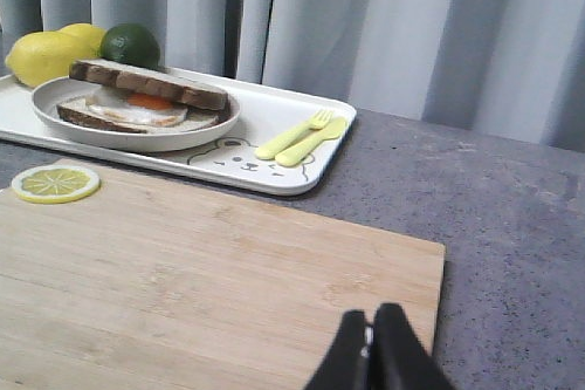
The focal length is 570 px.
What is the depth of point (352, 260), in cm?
41.2
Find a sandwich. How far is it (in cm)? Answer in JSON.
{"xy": [135, 100], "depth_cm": 57.2}
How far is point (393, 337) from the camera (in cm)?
9.7
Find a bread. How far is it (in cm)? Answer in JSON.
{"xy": [104, 72], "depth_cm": 54.8}
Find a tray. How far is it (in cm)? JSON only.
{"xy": [270, 109], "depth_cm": 70.1}
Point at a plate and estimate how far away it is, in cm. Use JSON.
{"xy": [55, 91], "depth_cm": 58.4}
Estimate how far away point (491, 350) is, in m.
0.37
